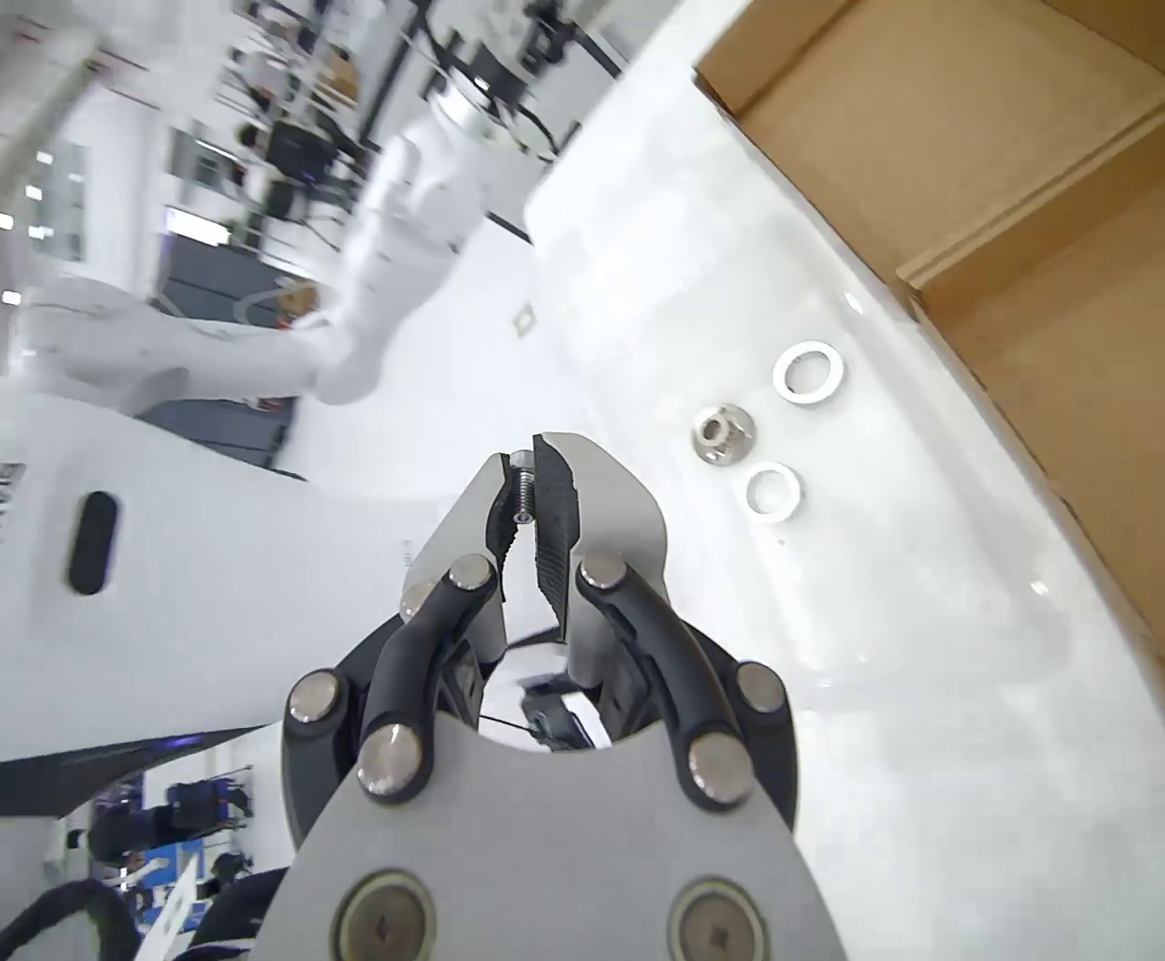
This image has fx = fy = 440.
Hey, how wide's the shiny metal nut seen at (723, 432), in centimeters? 5.4 centimeters
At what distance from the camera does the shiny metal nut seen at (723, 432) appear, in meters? 0.371 meters
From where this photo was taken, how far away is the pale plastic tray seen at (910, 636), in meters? 0.269 meters
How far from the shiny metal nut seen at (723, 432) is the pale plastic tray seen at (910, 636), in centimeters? 19.5 centimeters
